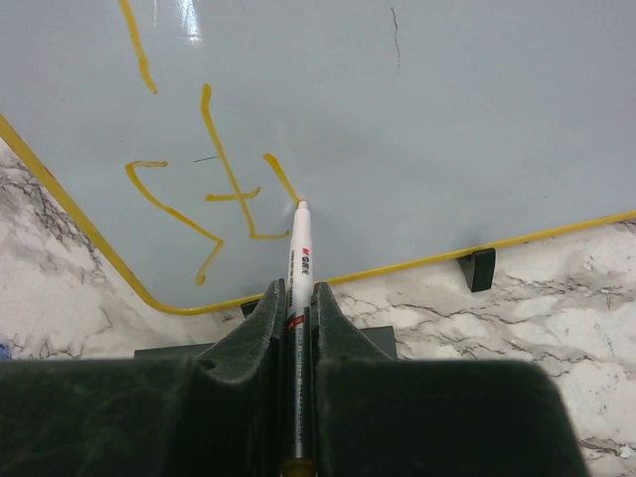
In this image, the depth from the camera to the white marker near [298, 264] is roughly 15.5 cm.
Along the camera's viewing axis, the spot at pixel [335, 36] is 14.5 cm out.
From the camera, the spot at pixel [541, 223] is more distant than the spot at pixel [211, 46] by 10.4 cm.
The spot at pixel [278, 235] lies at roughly 21.3 cm from the camera.
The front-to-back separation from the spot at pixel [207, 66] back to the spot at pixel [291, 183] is 4.6 cm.
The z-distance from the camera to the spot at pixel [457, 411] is 3.1 cm.
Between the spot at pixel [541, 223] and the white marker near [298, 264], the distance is 17.4 cm.
